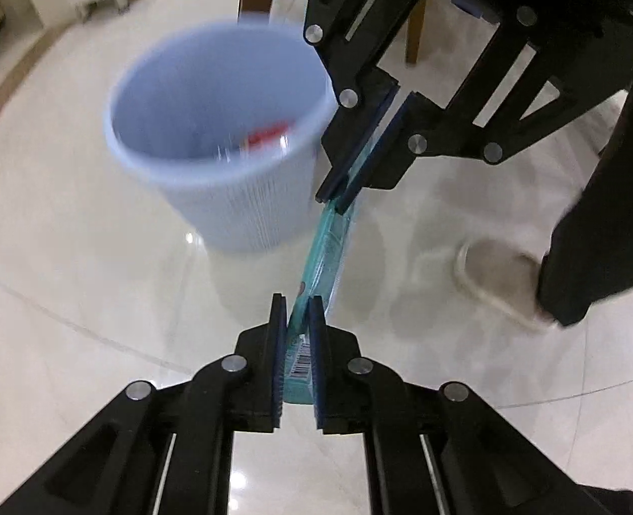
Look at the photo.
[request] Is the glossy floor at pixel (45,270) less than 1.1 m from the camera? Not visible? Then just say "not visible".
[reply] yes
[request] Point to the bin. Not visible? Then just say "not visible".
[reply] (221,129)
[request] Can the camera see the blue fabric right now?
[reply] no
